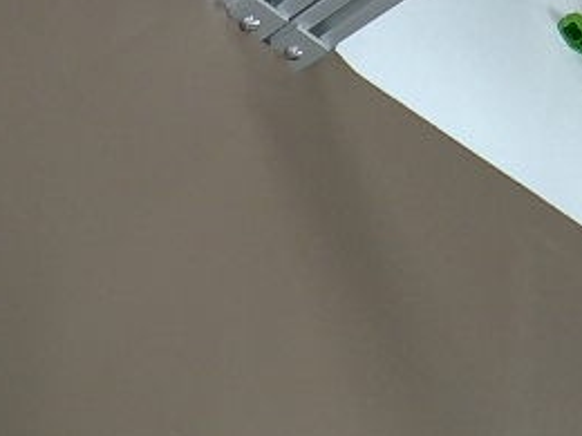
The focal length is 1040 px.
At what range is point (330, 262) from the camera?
539 mm

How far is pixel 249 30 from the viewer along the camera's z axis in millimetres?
556

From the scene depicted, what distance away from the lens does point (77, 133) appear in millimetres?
448

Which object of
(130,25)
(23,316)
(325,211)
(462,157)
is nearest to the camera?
(23,316)

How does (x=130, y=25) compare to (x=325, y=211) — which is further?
(x=325, y=211)

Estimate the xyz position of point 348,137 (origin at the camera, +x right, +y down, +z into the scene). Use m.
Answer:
(0.031, -0.044, 0.589)

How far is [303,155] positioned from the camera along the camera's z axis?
0.56 m

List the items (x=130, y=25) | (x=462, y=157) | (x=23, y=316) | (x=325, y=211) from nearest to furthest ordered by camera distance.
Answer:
(x=23, y=316), (x=130, y=25), (x=325, y=211), (x=462, y=157)

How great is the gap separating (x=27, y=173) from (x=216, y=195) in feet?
0.34

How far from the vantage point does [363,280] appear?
555mm

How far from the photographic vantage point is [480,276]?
644 mm

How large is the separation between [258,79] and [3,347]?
23.0 centimetres

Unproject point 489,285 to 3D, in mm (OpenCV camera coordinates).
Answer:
(120, 41, 647)

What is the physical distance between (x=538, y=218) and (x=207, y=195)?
0.31 m

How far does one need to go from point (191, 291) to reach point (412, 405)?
151mm

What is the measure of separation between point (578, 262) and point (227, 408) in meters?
0.39

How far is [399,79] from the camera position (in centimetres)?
79.5

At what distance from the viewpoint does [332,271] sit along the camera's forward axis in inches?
21.16

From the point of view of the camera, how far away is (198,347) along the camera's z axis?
44.3 cm

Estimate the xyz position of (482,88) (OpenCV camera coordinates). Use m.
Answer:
(0.157, -0.106, 0.896)

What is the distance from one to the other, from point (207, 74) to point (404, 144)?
0.15 meters

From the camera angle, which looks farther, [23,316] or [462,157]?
[462,157]
